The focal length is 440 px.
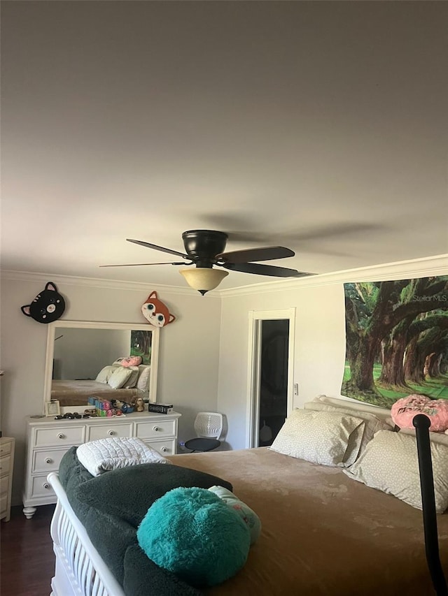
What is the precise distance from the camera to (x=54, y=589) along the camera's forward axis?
2.62 metres

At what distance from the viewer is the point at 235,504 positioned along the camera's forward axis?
186cm

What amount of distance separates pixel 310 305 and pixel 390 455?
1.73 metres

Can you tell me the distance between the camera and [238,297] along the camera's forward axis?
5.14m

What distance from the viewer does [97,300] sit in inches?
185

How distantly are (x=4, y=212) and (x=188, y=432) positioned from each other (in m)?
3.69

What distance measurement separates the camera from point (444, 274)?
9.81 ft

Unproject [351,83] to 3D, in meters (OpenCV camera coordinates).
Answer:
(0.29, -0.49, 1.00)

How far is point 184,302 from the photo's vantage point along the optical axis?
519 centimetres

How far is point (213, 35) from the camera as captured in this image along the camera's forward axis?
853 mm

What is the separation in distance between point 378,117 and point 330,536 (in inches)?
69.9

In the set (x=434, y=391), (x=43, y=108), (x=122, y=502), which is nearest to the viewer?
(x=43, y=108)

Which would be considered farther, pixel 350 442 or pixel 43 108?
pixel 350 442

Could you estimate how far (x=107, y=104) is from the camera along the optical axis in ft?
3.67

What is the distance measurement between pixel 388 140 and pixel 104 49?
0.82 m

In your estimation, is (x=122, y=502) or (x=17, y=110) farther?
(x=122, y=502)

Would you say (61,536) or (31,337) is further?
(31,337)

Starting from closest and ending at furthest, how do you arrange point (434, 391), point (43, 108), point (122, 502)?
point (43, 108)
point (122, 502)
point (434, 391)

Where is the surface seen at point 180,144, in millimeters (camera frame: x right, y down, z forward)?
(-134, -469, 1348)

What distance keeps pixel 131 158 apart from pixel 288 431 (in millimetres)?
2578

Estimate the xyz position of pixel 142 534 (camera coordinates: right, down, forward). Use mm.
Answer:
(-297, 862, 1604)

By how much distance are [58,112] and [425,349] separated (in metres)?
2.79

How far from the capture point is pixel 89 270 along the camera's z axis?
160 inches
